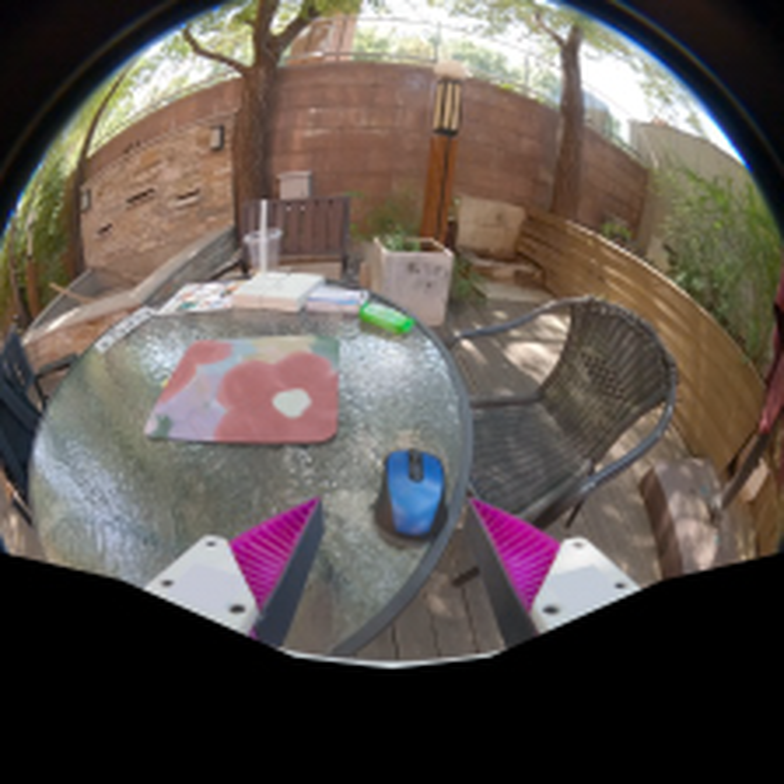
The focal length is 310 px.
> Tell me the distance from the viewpoint to the mouse @ x=411, y=505. Answer in mm.
234 millimeters.
> I'm about to grab the mouse @ x=411, y=505. How wide is it? Answer in mm.
53 millimeters.
